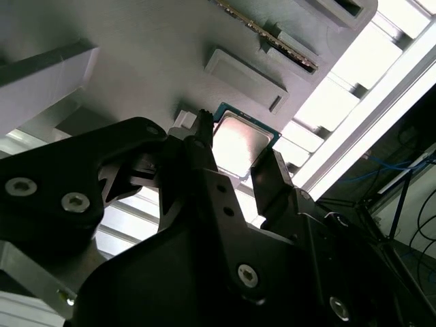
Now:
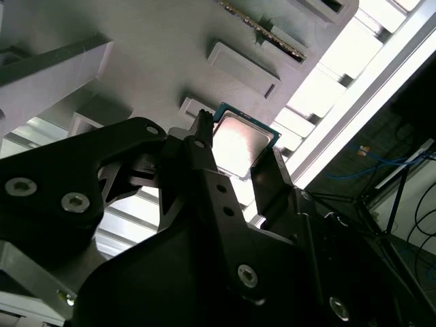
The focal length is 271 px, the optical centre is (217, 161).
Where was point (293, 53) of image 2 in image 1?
[303, 62]
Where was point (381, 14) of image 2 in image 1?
[401, 17]
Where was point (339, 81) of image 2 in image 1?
[351, 91]
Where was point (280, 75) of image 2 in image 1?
[287, 86]
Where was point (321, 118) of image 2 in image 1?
[330, 132]
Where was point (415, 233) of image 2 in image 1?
[417, 238]
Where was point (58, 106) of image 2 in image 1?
[38, 120]
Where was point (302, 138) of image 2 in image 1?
[310, 153]
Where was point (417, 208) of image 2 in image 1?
[420, 213]
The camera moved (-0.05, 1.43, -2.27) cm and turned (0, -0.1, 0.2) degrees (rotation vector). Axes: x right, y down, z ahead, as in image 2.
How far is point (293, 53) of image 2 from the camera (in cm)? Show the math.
Same point in image 1: (303, 62)
Lens distortion: small
Without the rotation = (303, 62) rotated by (0, 0.1, -0.2) degrees = (303, 62)
Parallax in x = 303 - 293 = 10 px
Pixels from centre = 303 - 217 = 86 px
Depth = (focal length * move right - pixels from centre * move ahead) / parallax = (271 * (-0.05) - 86 * (-2.27)) / 10 = (-13.55 - (-195.22)) / 10 = 181.67 / 10 = 18.2 cm
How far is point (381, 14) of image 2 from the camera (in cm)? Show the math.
Same point in image 1: (401, 17)
Lens distortion: small
Without the rotation = (401, 17) rotated by (0, 0.1, -0.2) degrees = (401, 16)
Parallax in x = 401 - 381 = 20 px
Pixels from centre = 401 - 217 = 184 px
Depth = (focal length * move right - pixels from centre * move ahead) / parallax = (271 * (-0.05) - 184 * (-2.27)) / 20 = (-13.55 - (-417.68)) / 20 = 404.13 / 20 = 20.2 cm
